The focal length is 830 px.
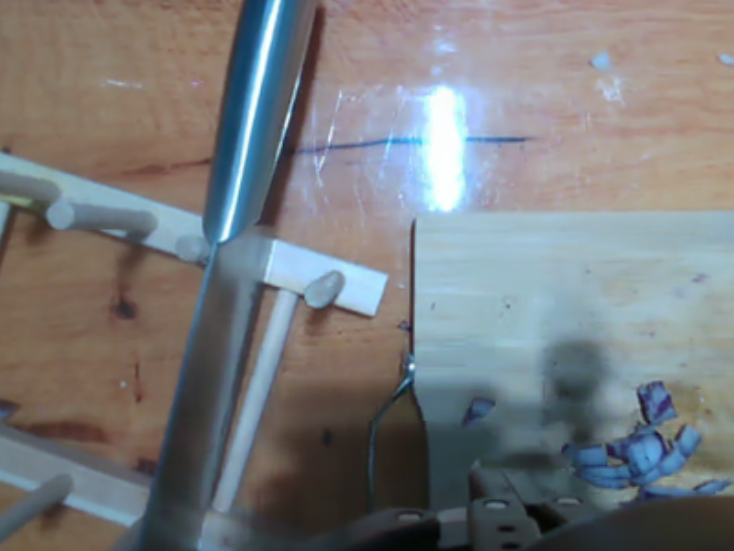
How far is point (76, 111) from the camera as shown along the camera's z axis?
37.1 centimetres

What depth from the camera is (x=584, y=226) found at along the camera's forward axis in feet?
1.178

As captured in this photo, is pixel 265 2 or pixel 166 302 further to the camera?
pixel 166 302

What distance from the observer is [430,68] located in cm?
37.2

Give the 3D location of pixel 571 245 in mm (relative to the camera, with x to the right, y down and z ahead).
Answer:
(88, -13, 359)

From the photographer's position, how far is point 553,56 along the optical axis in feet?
1.221

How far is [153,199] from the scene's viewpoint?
37.3 cm

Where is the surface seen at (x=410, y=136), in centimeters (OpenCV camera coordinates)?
(1.9, -6.2, 37.3)

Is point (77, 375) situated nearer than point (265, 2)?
No

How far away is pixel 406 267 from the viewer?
1.233 feet

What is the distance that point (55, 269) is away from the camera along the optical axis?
37.4 cm

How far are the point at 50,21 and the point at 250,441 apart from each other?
0.672 feet

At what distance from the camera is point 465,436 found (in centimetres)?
36.2

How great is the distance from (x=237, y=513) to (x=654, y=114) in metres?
0.258

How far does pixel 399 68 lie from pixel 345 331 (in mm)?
120

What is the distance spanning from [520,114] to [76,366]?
230 mm

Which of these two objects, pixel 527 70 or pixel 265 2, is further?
pixel 527 70

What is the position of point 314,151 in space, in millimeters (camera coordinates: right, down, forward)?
(-23, -55, 373)

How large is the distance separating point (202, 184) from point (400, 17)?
115mm

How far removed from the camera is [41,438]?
374mm

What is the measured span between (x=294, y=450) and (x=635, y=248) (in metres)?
0.176
